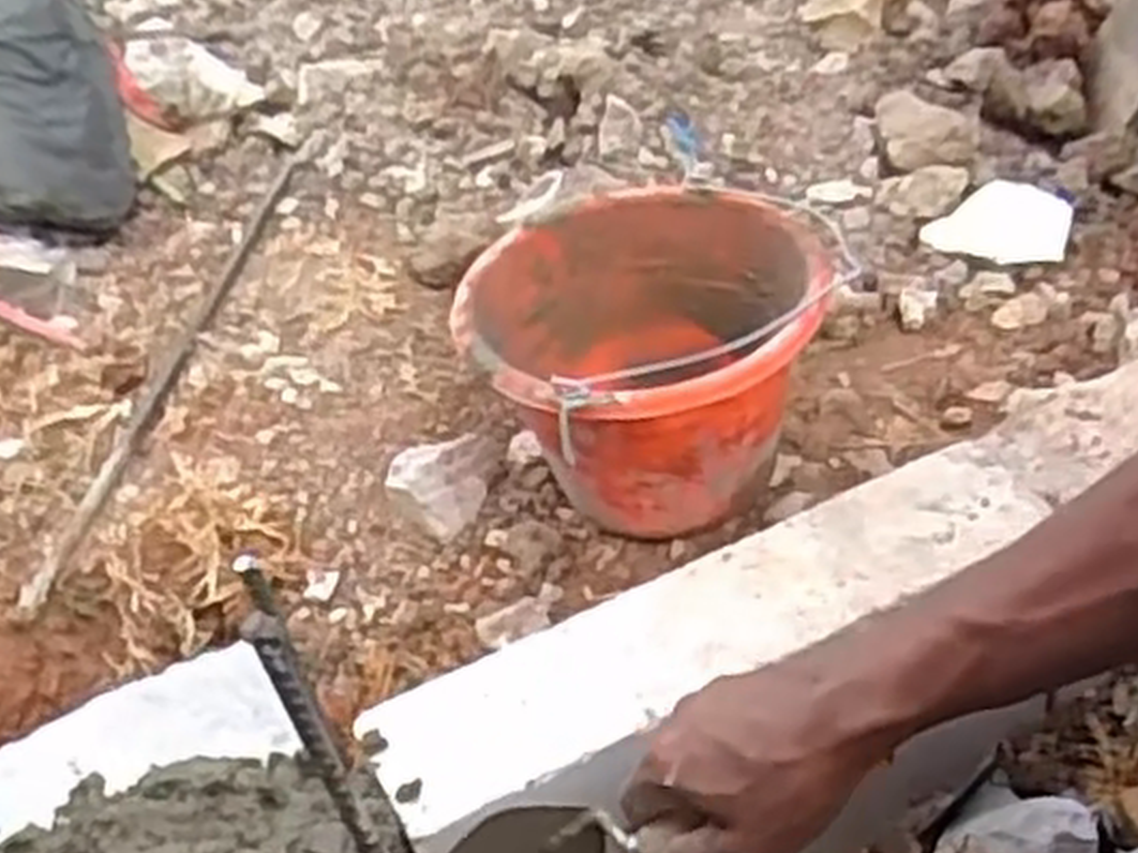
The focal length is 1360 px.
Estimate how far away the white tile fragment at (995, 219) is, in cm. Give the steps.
Opposite edges: (921, 227), (1063, 261)
Physical size: about 12.2 cm
Size in pixels = sqrt((1063 - 921)^2 + (261 - 227)^2) = 146 px
Distance from the camera = focal length * physical size / size in pixels = 1360 * 12.2 / 146 = 113.6 cm
